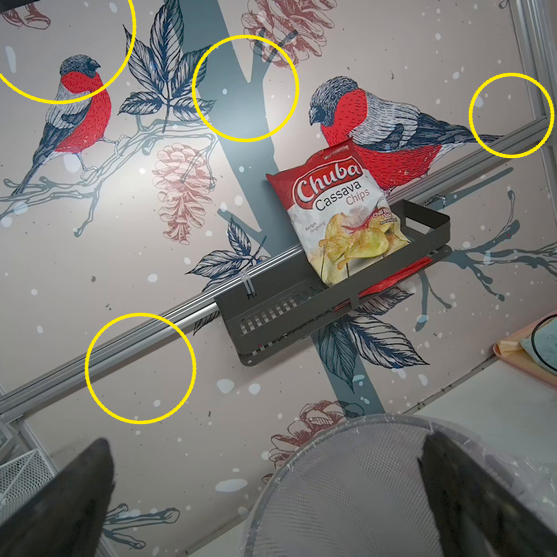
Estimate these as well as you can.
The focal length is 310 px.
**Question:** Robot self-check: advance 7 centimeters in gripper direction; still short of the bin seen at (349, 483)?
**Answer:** yes

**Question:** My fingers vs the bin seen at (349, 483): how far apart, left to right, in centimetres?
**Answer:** right: 10.1 centimeters

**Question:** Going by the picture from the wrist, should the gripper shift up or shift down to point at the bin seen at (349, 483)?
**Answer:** down

